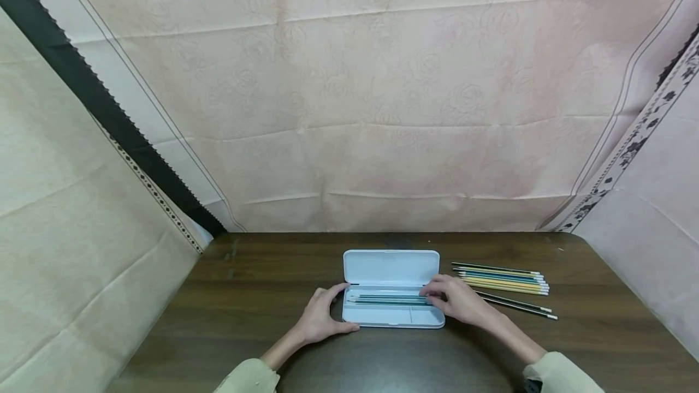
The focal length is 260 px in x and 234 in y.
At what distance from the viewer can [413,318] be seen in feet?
1.678

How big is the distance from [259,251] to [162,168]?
0.317m

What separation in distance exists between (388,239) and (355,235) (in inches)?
3.67

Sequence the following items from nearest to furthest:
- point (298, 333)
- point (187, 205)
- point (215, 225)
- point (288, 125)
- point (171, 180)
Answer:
point (298, 333) < point (288, 125) < point (171, 180) < point (187, 205) < point (215, 225)

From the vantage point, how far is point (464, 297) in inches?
18.04

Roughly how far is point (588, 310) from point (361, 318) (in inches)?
17.49

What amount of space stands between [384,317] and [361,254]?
0.141 metres

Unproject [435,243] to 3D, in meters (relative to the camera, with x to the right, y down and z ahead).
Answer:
(0.222, 0.137, 0.684)

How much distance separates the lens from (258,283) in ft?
1.996

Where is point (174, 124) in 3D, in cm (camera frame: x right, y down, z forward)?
(-33.6, -15.2, 49.2)

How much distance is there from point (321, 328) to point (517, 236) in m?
0.571

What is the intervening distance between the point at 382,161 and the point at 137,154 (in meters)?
0.483

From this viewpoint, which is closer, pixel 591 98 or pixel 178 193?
pixel 591 98

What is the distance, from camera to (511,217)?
64.3 centimetres

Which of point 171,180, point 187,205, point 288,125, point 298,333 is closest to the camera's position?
point 298,333

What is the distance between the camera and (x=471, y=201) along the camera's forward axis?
60.0 centimetres

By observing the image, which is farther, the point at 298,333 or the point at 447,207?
the point at 447,207

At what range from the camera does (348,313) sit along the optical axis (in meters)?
0.524

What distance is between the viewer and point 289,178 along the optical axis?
1.905ft

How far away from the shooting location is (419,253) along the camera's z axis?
21.39 inches

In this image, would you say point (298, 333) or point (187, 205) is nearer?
point (298, 333)

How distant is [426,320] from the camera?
50.9cm

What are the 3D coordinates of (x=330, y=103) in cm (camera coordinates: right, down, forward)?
(-3.7, -18.7, 46.8)
